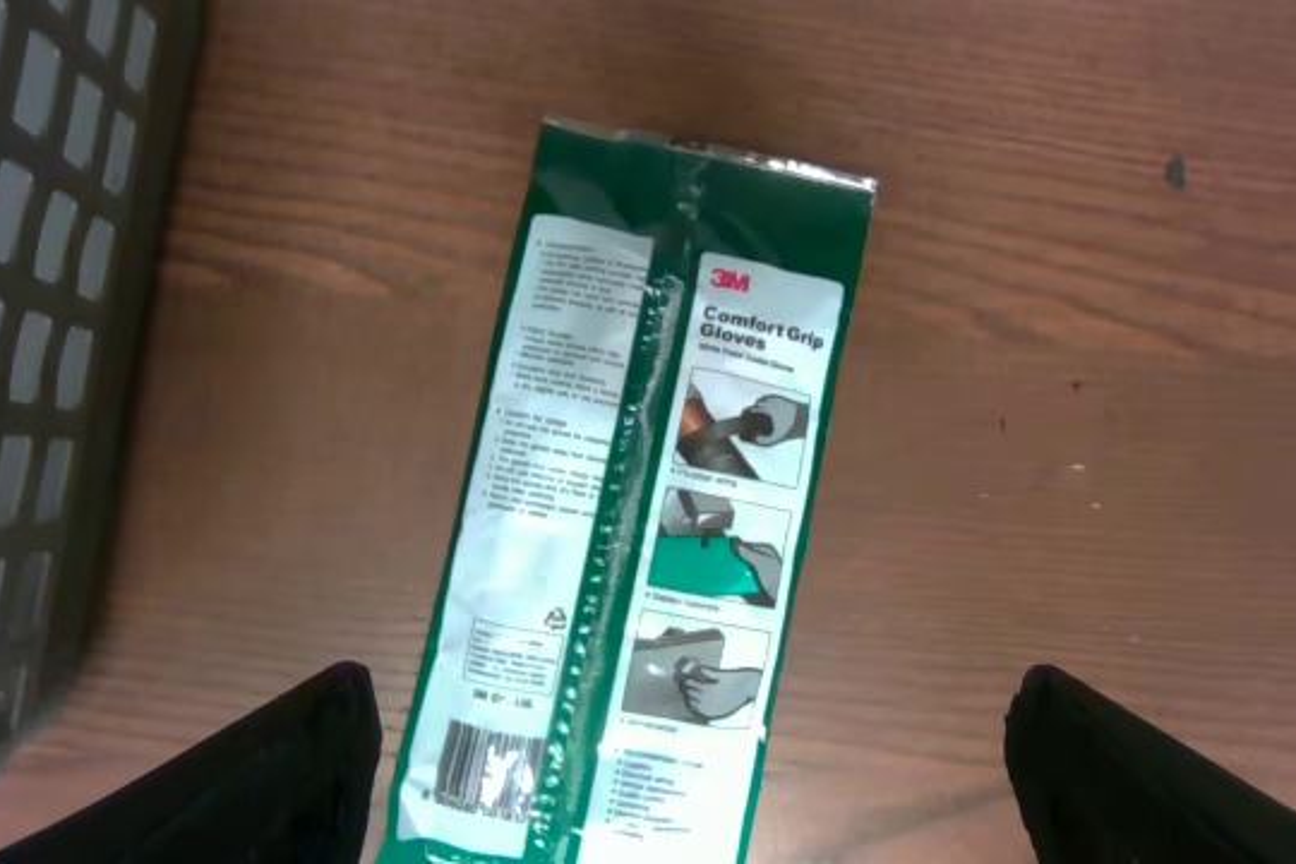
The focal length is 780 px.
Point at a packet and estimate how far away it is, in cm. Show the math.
Position in the image: (582, 757)
Edges: (463, 487), (805, 553)
Size in pixels = sqrt((805 - 463)^2 + (553 - 487)^2) = 348 px
Physical size ≈ 14.0 cm
Depth = focal length * physical size / size in pixels = 780 * 14.0 / 348 = 31.4 cm
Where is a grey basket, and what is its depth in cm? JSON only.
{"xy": [49, 75], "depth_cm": 21.6}
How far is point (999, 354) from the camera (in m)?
0.336
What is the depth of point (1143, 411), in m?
0.340
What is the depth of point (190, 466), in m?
0.305
